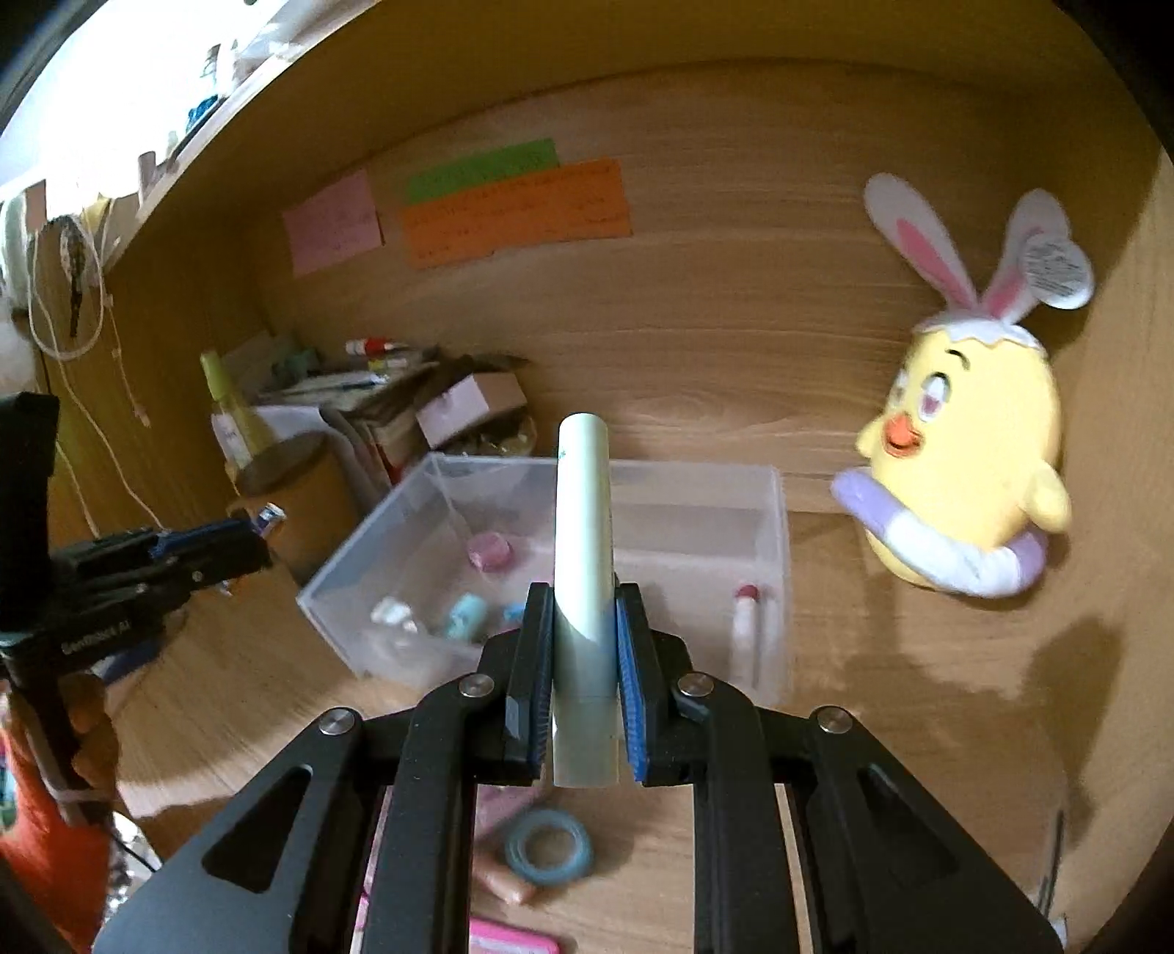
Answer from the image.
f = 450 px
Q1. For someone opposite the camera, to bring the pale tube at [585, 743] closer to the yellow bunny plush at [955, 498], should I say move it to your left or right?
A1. left

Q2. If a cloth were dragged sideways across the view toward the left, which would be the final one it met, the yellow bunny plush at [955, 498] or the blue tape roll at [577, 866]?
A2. the blue tape roll

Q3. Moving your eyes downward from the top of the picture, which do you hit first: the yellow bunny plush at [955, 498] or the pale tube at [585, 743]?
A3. the yellow bunny plush

